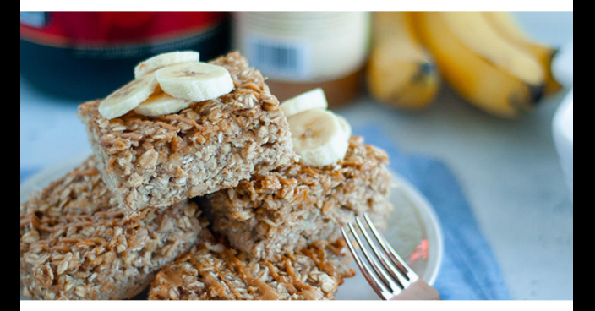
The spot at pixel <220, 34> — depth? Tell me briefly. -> The spot at pixel <220, 34> lies at roughly 51.2 centimetres from the camera.
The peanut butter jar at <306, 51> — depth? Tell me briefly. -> The peanut butter jar at <306, 51> lies at roughly 48.1 centimetres from the camera.
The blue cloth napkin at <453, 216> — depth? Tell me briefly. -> The blue cloth napkin at <453, 216> lies at roughly 42.5 centimetres from the camera.
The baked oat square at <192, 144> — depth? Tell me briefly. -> The baked oat square at <192, 144> lies at roughly 33.2 centimetres from the camera.
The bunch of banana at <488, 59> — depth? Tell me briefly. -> The bunch of banana at <488, 59> lies at roughly 47.4 centimetres from the camera.
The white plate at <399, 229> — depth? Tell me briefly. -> The white plate at <399, 229> lies at roughly 38.8 centimetres from the camera.
